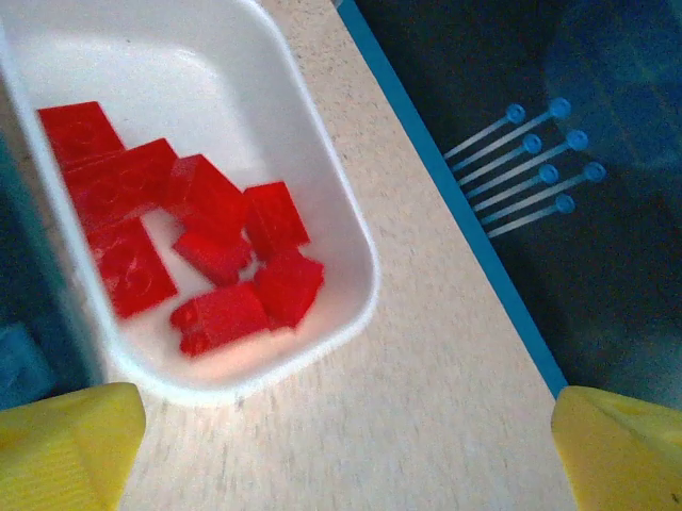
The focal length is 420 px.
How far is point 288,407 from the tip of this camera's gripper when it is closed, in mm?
186

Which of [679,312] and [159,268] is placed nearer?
[159,268]

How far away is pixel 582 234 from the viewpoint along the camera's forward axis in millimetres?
443

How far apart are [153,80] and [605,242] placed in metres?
0.444

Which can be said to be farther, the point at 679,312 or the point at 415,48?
the point at 415,48

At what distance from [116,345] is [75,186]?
0.098 metres

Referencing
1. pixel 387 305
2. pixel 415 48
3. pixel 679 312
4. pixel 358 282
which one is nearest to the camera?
pixel 358 282

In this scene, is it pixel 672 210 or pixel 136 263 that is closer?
pixel 136 263

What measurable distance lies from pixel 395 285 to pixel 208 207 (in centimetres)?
19.0

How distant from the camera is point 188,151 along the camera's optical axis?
0.907ft

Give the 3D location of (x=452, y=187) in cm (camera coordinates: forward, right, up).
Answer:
(49.5, 13.3, 8.0)

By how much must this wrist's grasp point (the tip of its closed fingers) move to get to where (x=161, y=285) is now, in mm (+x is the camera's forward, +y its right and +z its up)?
(127, -97, 18)

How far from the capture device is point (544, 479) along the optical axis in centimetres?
40.8

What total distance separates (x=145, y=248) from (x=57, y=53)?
0.423 ft

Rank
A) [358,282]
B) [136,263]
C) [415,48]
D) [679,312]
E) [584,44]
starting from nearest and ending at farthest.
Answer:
[136,263], [358,282], [584,44], [679,312], [415,48]

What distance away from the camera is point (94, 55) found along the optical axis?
0.252 meters

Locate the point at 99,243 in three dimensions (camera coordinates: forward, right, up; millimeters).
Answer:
(203, -119, 6)

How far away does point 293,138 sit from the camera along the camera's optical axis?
28.2 cm

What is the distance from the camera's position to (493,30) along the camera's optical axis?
0.423 m

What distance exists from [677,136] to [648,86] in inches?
2.01

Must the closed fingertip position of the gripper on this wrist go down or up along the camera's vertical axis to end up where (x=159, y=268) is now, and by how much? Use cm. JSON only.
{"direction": "up", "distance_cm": 2.7}

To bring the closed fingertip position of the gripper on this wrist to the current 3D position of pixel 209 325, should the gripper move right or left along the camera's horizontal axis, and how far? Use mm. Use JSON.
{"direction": "left", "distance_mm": 70}

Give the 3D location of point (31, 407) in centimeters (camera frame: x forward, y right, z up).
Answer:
(7.7, -5.8, -2.9)

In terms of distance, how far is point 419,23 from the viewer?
46.7 centimetres

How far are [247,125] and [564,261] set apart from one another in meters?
0.374

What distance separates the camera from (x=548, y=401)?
0.462m

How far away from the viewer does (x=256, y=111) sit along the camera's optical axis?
11.60 inches
